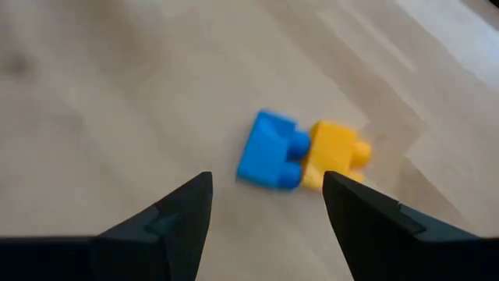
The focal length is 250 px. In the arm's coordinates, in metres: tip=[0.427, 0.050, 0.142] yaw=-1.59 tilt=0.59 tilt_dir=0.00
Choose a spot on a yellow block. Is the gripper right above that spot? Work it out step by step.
Yellow block: pixel (338, 154)
Spot straight below the gripper: (261, 194)
Error right in the image ≈ 0.071 m
Error up in the image ≈ 0.035 m
Image right, in the arm's axes = (cos(yaw), sin(yaw)) = (cos(-1.59), sin(-1.59)) = (-0.019, -1.000)
Image up, in the arm's axes = (-sin(yaw), cos(yaw)) = (1.000, -0.019)
Move = error right * image right + error up * image up = 0.071 * (-0.019, -1.000) + 0.035 * (1.000, -0.019) = (0.034, -0.072) m
Goal = tip + move = (0.427, 0.050) + (0.034, -0.072) = (0.461, -0.022) m
Distance to move = sqrt(0.034^2 + (-0.072)^2) = 0.080 m
Lined up (within 0.02 m)? 0.080 >= 0.02, so no
